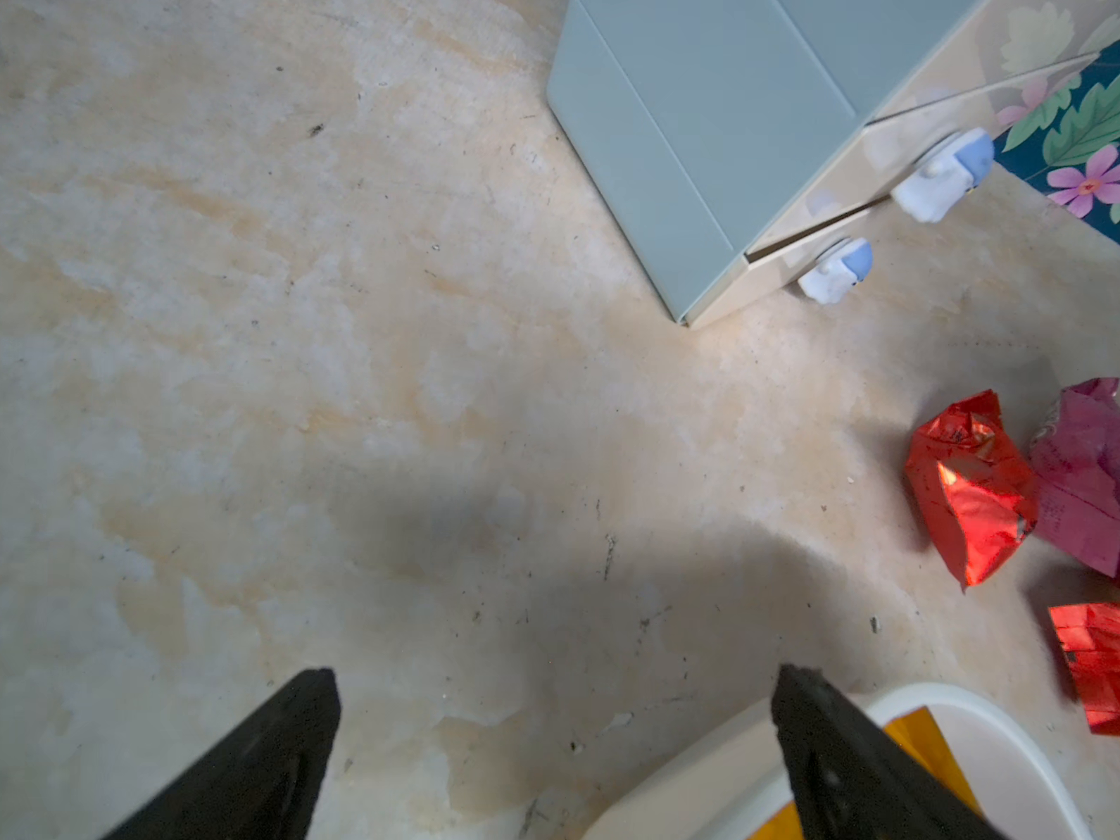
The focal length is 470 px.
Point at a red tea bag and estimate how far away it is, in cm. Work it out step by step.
Position in the image: (970, 477)
Edge pixels: (939, 414), (1007, 558)
Span in pixels = sqrt((1007 - 939)^2 + (558 - 414)^2) = 159 px
Real span: about 7.1 cm
Distance = focal length * real span / span in pixels = 470 * 7.1 / 159 = 21.0 cm
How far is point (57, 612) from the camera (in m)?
0.136
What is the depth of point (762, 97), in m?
0.145
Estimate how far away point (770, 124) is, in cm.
14.6
